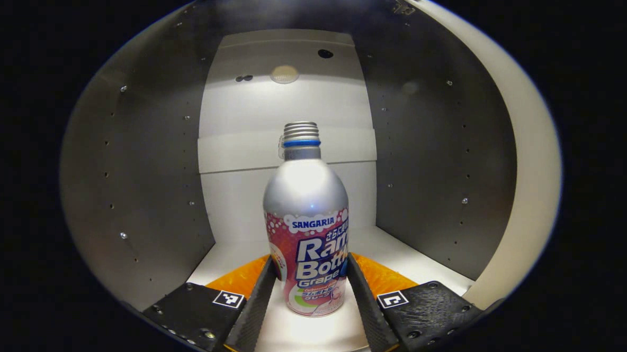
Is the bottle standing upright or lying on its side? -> Standing upright
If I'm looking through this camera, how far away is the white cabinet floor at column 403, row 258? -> 19.2 cm
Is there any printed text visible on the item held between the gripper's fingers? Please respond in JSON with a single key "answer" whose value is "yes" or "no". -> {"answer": "yes"}
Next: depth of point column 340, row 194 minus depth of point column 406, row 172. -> -13.0 cm
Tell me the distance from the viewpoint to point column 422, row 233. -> 19.6 cm
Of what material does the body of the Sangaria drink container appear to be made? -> The body of the container appears to be made of metal.
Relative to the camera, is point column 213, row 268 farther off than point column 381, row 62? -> no
